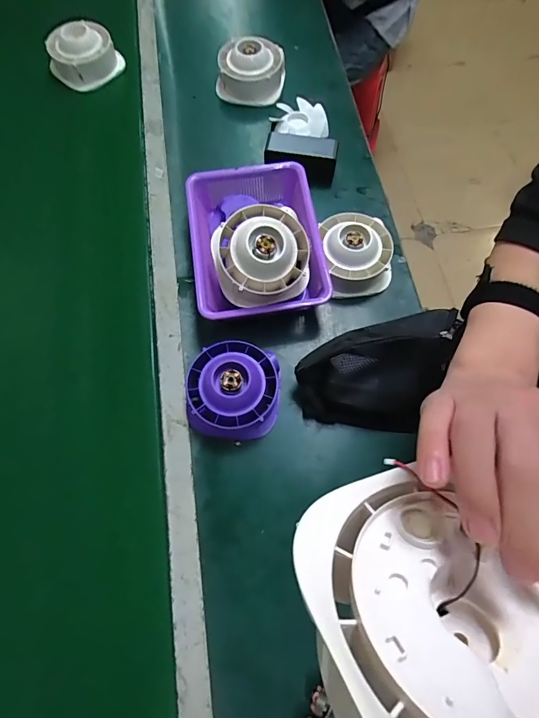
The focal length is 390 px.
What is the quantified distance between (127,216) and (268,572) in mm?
631

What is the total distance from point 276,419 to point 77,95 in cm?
82.4

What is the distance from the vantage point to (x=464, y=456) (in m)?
0.166

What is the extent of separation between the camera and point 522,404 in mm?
195

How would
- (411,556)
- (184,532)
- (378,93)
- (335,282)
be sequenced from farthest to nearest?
(378,93) → (335,282) → (184,532) → (411,556)

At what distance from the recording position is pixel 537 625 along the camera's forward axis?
17.9cm

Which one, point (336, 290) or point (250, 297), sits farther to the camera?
point (336, 290)

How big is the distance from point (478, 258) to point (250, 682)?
162.4cm

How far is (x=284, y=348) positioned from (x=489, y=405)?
0.441 metres

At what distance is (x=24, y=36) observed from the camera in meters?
0.772

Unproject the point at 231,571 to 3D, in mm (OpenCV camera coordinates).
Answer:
(-49, 278, 515)

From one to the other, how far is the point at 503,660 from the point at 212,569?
0.418 meters

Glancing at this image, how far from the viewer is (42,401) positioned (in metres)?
0.572

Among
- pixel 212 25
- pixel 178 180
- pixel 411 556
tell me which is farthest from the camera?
pixel 212 25

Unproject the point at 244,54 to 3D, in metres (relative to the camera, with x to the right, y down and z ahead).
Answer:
(-0.049, -0.599, 0.778)

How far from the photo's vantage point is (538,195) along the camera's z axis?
30.8 centimetres

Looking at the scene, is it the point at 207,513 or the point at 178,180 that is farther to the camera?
the point at 178,180

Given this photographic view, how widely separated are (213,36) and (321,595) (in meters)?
1.039

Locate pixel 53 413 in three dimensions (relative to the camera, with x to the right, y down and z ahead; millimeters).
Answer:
(-313, 80, 572)

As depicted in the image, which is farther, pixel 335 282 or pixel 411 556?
pixel 335 282

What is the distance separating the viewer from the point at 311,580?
0.166 meters

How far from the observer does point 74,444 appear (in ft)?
1.882

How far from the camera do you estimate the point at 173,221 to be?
0.693 m
